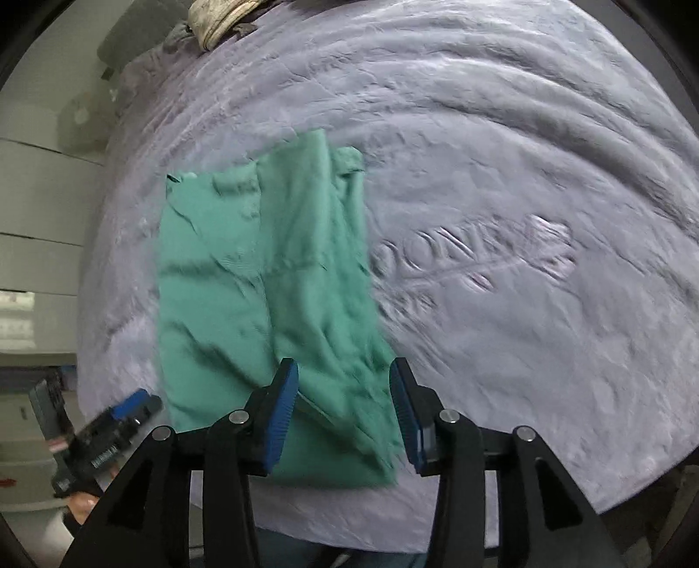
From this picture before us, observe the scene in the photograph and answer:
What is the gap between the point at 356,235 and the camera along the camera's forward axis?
194 mm

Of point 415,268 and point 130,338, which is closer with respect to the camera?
point 415,268

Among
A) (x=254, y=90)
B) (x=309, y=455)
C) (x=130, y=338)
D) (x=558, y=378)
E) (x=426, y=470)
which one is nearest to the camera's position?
(x=426, y=470)

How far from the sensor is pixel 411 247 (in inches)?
7.18

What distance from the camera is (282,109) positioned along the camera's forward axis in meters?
0.259

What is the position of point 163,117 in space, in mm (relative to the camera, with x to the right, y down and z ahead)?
(-458, -457, 452)

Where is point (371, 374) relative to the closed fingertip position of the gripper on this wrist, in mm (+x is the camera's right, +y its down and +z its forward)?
(17, 14, 41)

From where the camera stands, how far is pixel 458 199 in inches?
6.93

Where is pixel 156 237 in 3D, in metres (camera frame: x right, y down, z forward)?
(-0.315, -0.100, 0.366)

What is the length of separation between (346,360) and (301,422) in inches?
2.22

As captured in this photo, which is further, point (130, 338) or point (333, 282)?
point (130, 338)

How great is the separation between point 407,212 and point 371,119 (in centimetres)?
10.6

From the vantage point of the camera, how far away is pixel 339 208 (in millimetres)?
197

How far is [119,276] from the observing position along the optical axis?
16.70 inches

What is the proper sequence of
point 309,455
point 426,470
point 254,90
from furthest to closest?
point 254,90, point 309,455, point 426,470

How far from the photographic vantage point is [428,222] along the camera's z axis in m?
0.183

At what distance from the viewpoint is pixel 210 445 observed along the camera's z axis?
63 millimetres

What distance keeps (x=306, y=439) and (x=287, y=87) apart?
1.243ft

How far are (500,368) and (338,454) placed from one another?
122 millimetres

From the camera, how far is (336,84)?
0.230m

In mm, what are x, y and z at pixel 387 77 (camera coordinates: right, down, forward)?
(46, -225, 206)

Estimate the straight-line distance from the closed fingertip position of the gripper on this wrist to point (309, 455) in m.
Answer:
0.090

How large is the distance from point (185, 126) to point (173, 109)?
158mm

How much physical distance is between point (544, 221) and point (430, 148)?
10.6cm

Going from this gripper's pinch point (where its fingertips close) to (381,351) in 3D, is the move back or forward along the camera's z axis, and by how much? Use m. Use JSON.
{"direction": "forward", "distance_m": 0.045}

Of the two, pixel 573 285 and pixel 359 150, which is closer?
pixel 573 285

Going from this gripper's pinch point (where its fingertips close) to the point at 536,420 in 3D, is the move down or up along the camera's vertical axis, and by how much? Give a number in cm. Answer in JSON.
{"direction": "down", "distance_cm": 4.4}
